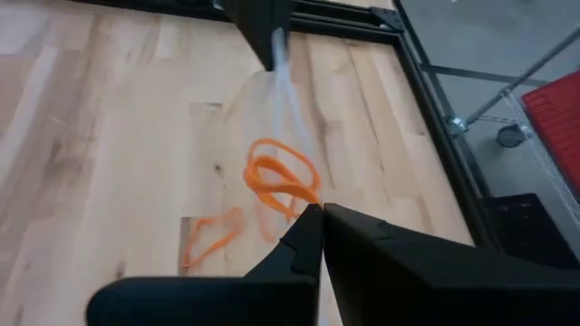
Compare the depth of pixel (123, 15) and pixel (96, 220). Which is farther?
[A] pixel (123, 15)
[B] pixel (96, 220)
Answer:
A
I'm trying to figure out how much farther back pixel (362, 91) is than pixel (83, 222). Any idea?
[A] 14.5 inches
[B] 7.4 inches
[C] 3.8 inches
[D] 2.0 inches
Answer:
B
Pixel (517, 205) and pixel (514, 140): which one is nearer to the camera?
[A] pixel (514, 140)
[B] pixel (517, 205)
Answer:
B
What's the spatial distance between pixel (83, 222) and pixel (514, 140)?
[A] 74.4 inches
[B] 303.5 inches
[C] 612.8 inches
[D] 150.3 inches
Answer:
A
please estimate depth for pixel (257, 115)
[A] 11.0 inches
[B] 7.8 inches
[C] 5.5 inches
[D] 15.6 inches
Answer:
D
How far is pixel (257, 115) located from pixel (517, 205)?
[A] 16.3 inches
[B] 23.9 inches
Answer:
B
